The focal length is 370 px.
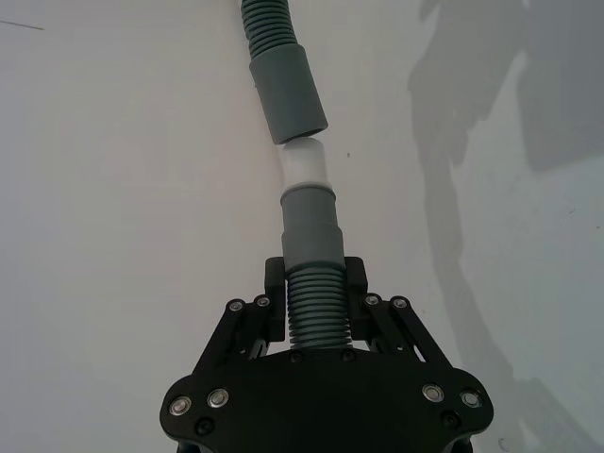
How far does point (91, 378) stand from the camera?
0.377 metres

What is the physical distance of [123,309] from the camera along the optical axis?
1.322ft

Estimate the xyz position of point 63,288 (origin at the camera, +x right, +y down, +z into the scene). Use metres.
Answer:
(-0.257, 0.065, 0.399)

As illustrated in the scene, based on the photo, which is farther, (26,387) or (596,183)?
(26,387)

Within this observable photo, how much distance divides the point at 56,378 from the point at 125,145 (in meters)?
0.291

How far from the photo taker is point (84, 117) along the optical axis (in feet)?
1.608

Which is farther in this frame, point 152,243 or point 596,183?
point 152,243

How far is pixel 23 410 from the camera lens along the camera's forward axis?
0.361 metres

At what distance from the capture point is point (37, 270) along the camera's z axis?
0.403 m

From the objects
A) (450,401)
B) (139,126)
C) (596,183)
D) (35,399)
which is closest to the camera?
(450,401)

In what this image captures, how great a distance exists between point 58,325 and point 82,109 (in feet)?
0.930

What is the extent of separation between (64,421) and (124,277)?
148 millimetres

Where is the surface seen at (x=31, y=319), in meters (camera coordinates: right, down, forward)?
(-0.284, 0.097, 0.388)

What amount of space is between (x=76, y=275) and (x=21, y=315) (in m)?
0.067

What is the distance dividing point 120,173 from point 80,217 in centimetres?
8.0

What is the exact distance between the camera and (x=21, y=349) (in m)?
0.379

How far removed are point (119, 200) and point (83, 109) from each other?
145 mm

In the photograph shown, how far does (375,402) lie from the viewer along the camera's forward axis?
0.093 metres

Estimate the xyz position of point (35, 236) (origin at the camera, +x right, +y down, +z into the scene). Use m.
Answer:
(-0.300, 0.009, 0.415)

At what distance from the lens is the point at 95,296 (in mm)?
401

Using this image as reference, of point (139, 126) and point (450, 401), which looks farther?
point (139, 126)

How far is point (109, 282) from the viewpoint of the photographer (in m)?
0.409

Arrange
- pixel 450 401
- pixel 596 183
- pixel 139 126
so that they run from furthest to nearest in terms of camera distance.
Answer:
pixel 139 126, pixel 596 183, pixel 450 401
